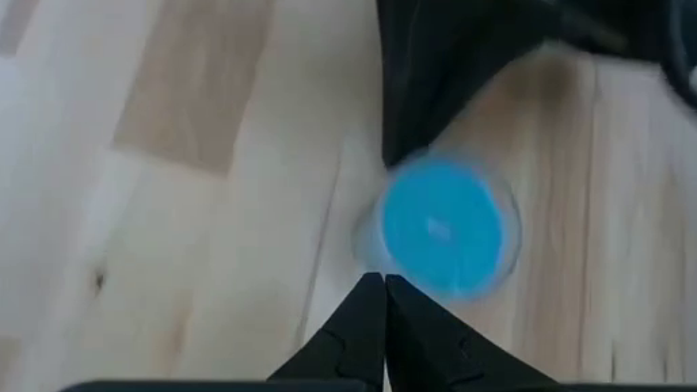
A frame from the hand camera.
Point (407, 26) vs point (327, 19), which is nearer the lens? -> Point (407, 26).
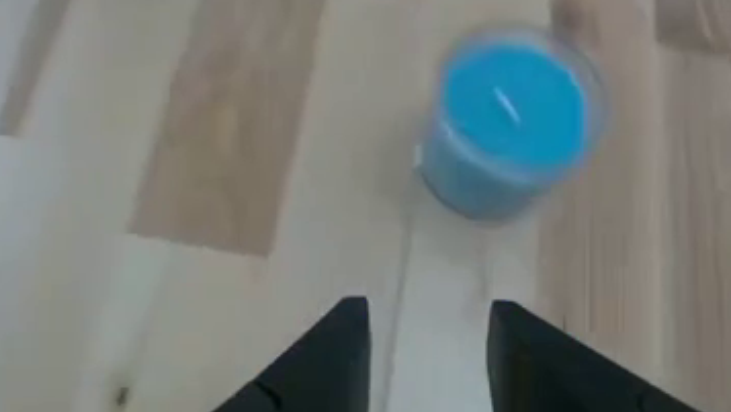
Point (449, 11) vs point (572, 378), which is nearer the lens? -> Point (572, 378).
